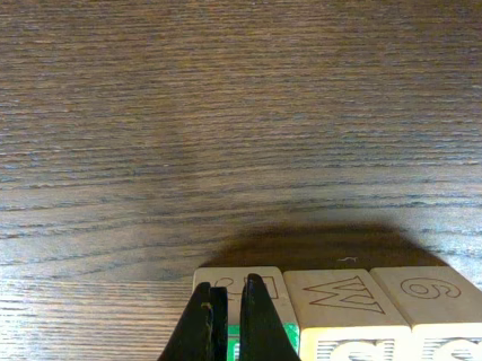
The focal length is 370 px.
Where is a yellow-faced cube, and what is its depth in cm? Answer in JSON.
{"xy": [352, 325], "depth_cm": 9.9}
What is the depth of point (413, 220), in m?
0.125
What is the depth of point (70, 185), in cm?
12.1
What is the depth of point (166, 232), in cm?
12.6
